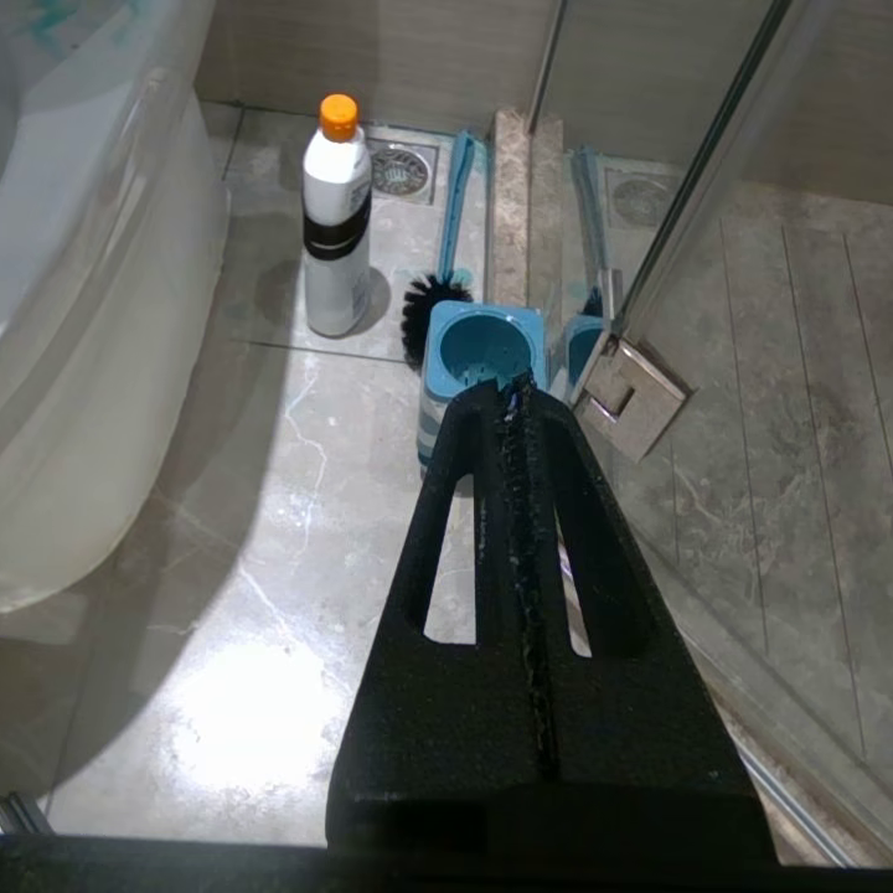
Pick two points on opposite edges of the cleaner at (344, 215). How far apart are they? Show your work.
True size ≈ 6.0 cm
Opposite edges: (303, 215), (368, 216)
Size in pixels = √((368 − 303)² + (216 − 215)²) = 65 px
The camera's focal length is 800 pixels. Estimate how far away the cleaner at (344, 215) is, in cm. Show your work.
Distance = focal length × true size ÷ size in pixels = 800 × 6.0 ÷ 65 = 73.8 cm
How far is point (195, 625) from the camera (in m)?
0.713
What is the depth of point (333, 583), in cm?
74.8
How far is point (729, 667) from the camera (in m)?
0.705
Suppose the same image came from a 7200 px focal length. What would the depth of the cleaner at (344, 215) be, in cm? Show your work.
Distance = focal length × true size ÷ size in pixels = 7200 × 6.0 ÷ 65 = 664.6 cm
